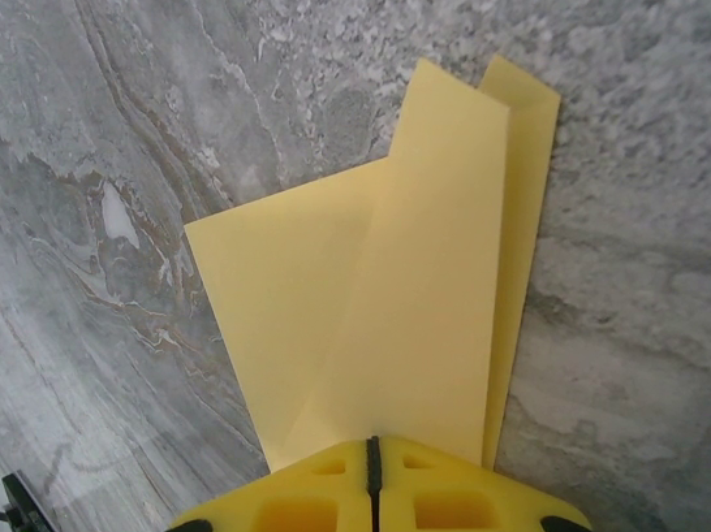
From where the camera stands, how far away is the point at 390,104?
2.80 inches

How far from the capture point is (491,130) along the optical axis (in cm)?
6.1

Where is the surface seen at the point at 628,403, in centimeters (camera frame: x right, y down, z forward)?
(3.3, 1.7, 5.9)

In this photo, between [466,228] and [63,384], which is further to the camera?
[63,384]

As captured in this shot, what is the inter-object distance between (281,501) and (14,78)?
176 mm

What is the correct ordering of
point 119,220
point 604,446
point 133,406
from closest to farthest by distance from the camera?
point 604,446, point 119,220, point 133,406

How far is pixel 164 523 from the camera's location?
20.4 centimetres

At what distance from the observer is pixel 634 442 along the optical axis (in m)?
0.060

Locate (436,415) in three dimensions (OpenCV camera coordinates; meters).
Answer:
(0.013, 0.024, 0.080)

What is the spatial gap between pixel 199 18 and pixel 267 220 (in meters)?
0.039

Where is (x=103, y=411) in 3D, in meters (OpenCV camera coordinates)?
(-0.107, 0.062, 0.218)

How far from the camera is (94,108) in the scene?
0.453 ft

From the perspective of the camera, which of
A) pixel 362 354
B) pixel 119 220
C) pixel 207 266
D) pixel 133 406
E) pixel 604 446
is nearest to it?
pixel 604 446

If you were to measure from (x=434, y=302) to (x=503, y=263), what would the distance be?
1.3cm

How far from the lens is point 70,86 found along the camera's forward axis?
0.474ft

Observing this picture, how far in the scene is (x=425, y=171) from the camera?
6.9cm

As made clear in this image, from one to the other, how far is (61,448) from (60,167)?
8.21 inches

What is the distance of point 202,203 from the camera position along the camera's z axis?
11.3 cm

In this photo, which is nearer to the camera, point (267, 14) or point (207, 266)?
point (267, 14)

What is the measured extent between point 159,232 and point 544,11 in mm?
107

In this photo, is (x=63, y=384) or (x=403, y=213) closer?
(x=403, y=213)

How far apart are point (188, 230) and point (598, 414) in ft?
0.309

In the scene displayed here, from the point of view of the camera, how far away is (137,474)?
21.0 centimetres
